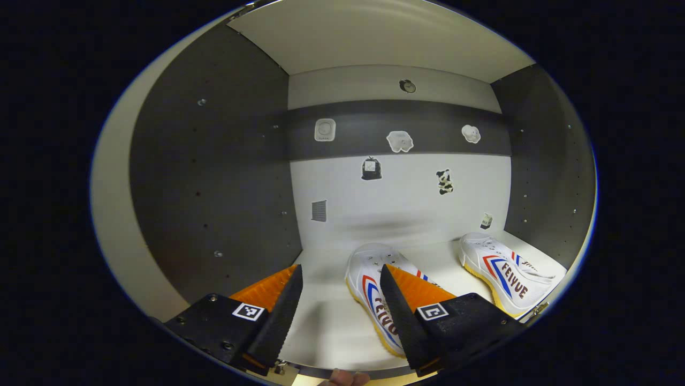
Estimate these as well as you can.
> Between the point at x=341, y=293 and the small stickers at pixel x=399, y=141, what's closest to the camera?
I'd say the point at x=341, y=293.
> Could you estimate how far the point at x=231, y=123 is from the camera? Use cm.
It's 12.9 centimeters away.
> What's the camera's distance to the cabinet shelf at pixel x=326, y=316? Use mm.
It's about 164 millimeters away.
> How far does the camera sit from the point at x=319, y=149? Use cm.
Depth: 34.3 centimeters.
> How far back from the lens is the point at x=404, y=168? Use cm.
The camera is 33.7 centimeters from the point at x=404, y=168.
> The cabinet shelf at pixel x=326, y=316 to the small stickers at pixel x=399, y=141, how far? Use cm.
Roughly 36.7 centimeters.
